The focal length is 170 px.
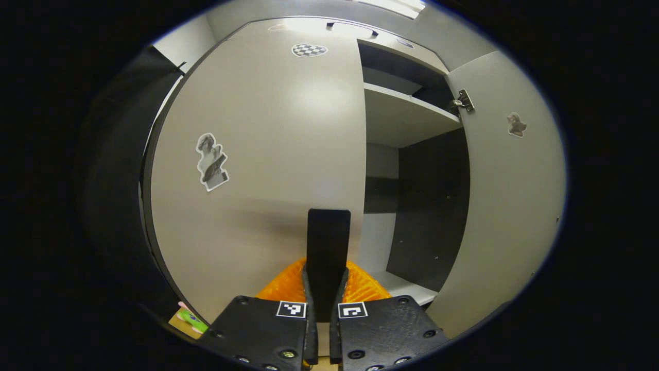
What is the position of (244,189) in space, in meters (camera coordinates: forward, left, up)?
(0.135, 0.076, -0.002)

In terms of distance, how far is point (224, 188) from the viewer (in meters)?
0.131

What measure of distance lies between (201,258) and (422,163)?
0.504m

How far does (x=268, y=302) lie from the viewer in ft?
0.202

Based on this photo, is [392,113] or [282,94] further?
[392,113]

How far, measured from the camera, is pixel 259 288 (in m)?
0.138

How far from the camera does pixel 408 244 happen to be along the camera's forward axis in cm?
42.3

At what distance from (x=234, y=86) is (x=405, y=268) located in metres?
0.601

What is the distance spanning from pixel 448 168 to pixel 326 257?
1.124ft

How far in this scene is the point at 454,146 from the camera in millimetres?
272

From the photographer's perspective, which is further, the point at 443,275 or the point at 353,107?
the point at 443,275

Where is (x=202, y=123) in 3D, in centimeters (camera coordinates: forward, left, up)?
(12.3, 13.3, 7.7)

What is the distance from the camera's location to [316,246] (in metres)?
0.116

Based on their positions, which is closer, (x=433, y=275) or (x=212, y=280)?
(x=212, y=280)

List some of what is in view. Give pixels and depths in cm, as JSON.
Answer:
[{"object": "shelves", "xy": [406, 116], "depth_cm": 26.1}]

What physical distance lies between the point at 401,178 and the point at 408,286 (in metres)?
0.373

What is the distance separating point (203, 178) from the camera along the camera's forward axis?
12.6 cm

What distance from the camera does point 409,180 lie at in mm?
449
